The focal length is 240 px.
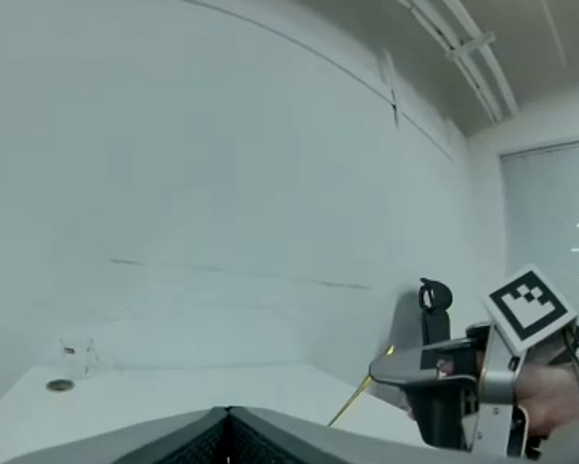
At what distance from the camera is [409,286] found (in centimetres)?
131.1

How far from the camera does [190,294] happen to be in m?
0.645

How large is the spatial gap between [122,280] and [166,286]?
0.406ft

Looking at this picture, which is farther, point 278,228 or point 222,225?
point 278,228

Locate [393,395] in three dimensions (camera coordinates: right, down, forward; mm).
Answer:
(653, 902, 1190)

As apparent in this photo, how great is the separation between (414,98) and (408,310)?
1.527 metres

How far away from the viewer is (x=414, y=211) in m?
1.430

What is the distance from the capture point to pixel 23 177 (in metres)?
0.428

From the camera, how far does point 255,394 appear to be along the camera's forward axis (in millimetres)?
509

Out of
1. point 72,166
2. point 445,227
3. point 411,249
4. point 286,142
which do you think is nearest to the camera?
point 72,166

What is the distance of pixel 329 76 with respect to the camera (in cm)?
119.0

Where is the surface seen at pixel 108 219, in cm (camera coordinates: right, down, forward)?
(-48.3, -5.7, 55.1)

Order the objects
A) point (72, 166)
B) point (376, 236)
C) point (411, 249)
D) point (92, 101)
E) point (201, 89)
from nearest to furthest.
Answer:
point (72, 166), point (92, 101), point (201, 89), point (376, 236), point (411, 249)

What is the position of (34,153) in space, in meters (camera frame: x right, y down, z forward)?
(-0.677, -0.271, 0.455)

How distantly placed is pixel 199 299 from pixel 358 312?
0.709 meters

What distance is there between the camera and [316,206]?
97.8cm

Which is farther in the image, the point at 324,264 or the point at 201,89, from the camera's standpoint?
the point at 324,264

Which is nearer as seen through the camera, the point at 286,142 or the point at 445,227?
the point at 286,142

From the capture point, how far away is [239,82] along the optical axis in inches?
34.52

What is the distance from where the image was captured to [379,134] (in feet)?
4.390

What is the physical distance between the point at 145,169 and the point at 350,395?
87.7cm

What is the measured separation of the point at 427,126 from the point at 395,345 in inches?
62.59

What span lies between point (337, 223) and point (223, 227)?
49.3 centimetres
